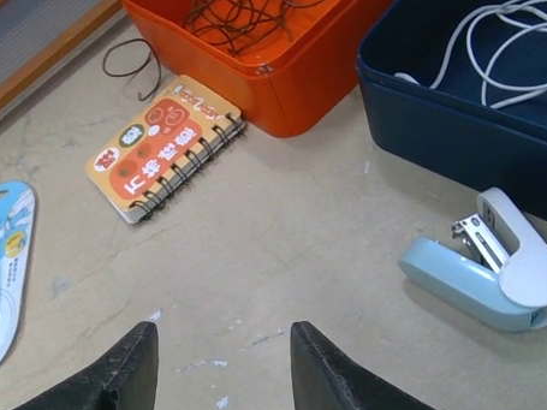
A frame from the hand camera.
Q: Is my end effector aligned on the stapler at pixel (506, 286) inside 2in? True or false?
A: False
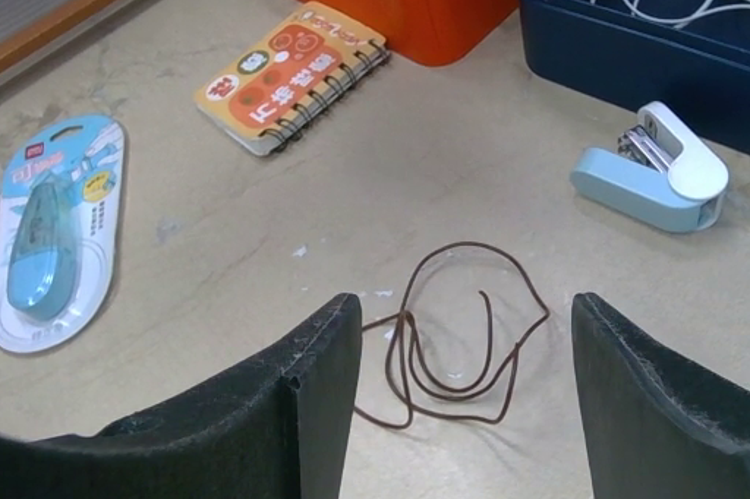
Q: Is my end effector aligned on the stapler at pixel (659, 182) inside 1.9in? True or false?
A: False
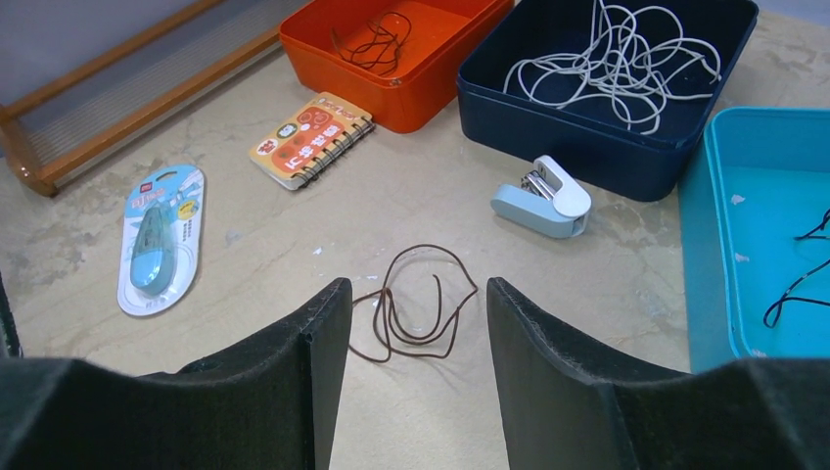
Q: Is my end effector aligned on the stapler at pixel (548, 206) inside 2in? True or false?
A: False
